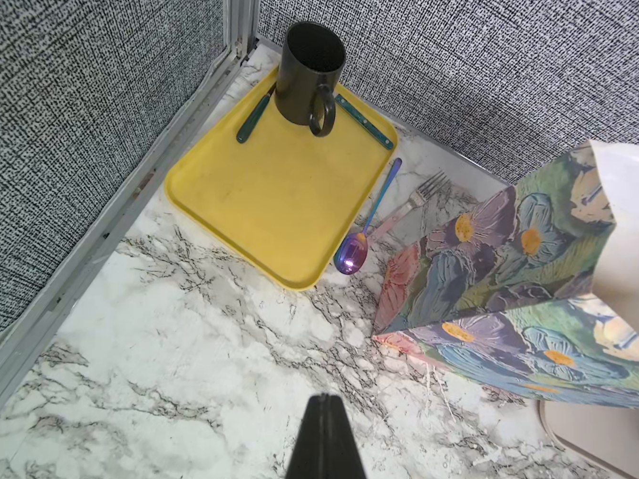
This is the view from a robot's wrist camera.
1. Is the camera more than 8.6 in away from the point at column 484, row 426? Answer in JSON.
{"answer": true}
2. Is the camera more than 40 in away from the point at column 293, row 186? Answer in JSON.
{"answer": false}
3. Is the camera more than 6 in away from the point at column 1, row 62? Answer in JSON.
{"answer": true}
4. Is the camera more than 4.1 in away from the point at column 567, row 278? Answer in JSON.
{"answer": true}
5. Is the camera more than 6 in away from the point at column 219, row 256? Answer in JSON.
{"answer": true}
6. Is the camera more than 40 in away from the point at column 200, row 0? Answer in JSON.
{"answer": false}
